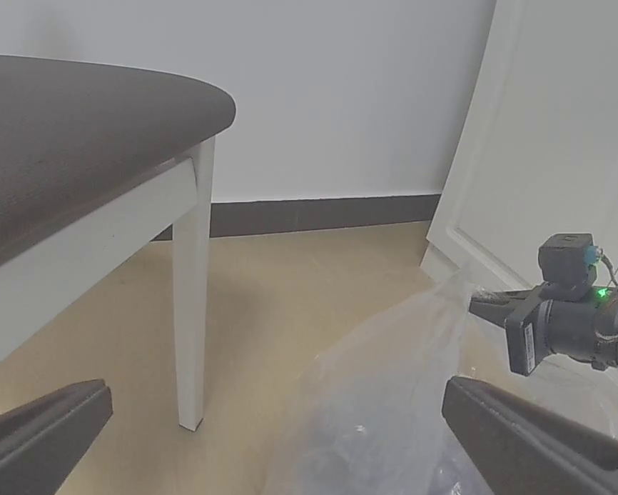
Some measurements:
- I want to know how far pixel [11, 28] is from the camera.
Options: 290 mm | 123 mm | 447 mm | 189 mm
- 447 mm
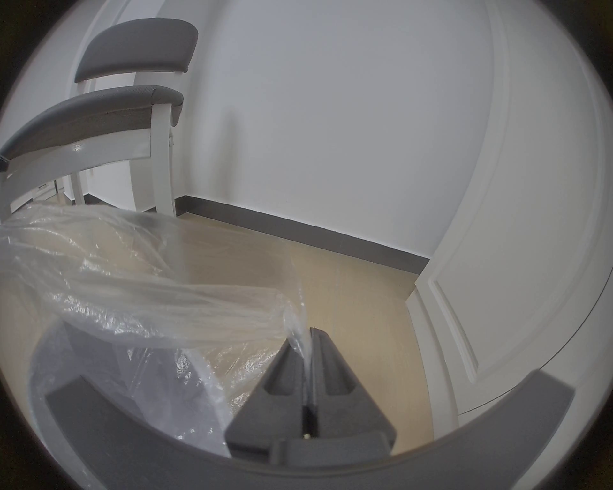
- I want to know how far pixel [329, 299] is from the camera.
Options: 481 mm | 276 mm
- 481 mm
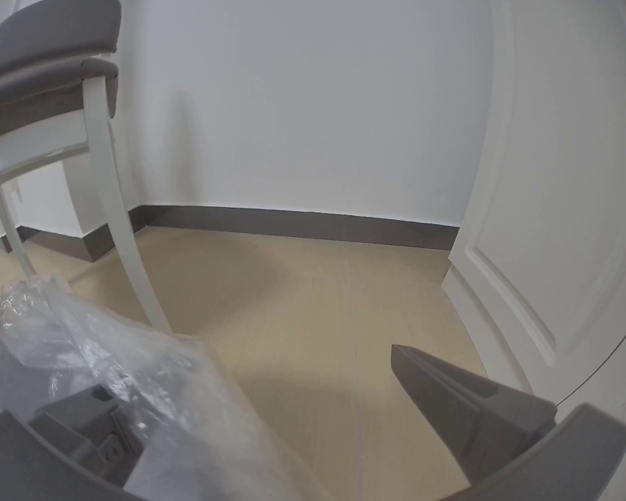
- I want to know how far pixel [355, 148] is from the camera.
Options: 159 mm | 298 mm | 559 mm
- 559 mm
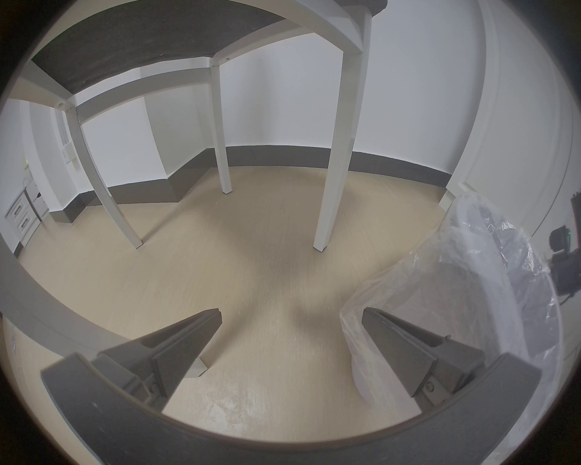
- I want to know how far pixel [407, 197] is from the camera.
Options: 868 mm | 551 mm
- 551 mm
